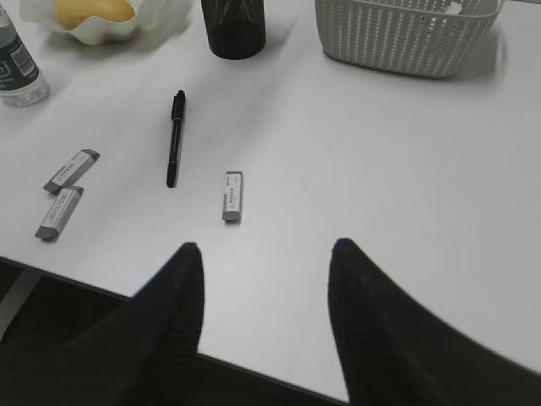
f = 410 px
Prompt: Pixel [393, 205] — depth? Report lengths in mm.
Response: About 382 millimeters from the camera.

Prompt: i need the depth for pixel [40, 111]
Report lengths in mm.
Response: Its depth is about 475 millimeters.

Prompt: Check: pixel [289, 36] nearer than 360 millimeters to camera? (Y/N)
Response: N

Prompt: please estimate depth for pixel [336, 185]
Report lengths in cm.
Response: Depth: 39.8 centimeters.

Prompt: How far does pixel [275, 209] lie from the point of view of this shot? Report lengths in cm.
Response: It's about 38.5 centimeters away.

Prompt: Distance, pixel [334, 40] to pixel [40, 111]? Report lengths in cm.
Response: About 34.6 centimeters apart.

